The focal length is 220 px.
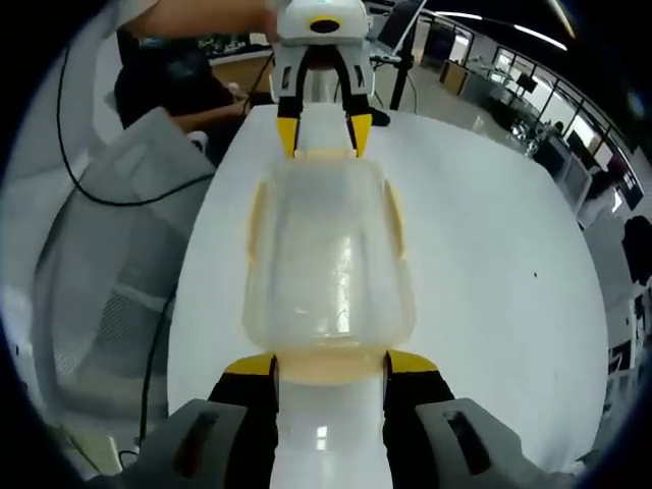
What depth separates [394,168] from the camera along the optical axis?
0.35 meters

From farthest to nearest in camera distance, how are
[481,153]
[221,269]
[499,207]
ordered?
[481,153]
[499,207]
[221,269]

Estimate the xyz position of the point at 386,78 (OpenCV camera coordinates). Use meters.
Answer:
(0.685, -2.053, 1.897)

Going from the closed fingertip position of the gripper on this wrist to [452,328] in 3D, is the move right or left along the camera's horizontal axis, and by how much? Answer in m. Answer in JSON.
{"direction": "right", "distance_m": 0.142}

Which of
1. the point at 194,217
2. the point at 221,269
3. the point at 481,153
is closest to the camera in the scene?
the point at 221,269

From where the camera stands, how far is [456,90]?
2.82 m

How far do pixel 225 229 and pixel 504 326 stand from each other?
0.42 m

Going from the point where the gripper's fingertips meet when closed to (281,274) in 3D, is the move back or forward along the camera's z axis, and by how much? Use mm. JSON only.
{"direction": "forward", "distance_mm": 63}

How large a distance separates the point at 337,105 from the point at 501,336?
61.3 centimetres

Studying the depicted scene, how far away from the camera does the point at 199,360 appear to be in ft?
0.61

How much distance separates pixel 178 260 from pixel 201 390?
179mm

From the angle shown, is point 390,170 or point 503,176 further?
point 503,176

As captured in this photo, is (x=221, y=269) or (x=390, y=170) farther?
(x=390, y=170)

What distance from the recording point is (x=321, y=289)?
0.608 feet

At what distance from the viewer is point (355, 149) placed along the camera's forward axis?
20.4 cm

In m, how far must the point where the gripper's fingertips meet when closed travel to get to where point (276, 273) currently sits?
0.09

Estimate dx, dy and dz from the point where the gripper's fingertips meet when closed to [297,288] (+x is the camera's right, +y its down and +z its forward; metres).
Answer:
(-0.039, -0.022, 0.058)

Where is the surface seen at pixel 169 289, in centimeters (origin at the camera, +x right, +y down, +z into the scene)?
(-21.4, 5.2, 22.8)

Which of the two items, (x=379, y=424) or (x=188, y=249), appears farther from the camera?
(x=188, y=249)

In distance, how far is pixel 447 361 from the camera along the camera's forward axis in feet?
0.67

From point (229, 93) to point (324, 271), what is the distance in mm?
973

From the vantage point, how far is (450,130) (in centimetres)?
48.5

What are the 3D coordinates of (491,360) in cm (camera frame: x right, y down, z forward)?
(21.9, 14.7, 20.1)

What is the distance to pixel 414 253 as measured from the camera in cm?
27.1

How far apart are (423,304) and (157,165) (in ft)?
1.35

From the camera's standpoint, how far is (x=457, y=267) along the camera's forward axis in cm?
26.6

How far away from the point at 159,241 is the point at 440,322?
1.251ft
